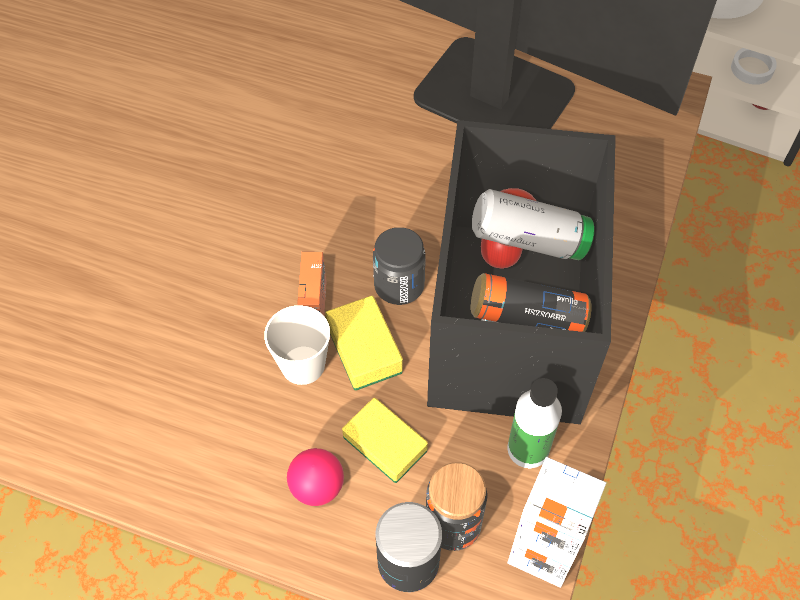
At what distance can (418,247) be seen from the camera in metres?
1.316

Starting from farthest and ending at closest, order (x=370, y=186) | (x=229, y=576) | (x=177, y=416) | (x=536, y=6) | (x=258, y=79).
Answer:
1. (x=229, y=576)
2. (x=258, y=79)
3. (x=370, y=186)
4. (x=536, y=6)
5. (x=177, y=416)

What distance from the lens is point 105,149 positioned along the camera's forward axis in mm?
1530

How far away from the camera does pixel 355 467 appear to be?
4.127 ft

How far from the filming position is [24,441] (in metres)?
1.278

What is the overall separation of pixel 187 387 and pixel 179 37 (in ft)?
2.140

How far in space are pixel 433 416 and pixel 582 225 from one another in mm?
311

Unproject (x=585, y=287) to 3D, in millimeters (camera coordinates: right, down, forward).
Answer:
(246, -17, 1320)

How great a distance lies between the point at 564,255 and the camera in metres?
1.264

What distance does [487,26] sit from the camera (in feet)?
4.706

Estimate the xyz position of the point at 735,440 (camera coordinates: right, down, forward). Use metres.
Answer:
(0.663, 0.278, 1.966)

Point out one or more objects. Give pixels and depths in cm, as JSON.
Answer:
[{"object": "jar", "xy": [399, 266], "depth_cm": 130.1}, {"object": "bottle", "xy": [534, 424], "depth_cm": 115.2}]

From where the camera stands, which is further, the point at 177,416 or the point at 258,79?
the point at 258,79

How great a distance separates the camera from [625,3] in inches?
51.40

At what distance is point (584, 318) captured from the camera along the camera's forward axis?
1.157 meters

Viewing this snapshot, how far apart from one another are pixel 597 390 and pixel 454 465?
280 millimetres

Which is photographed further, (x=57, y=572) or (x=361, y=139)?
(x=57, y=572)

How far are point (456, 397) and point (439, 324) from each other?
0.597 ft
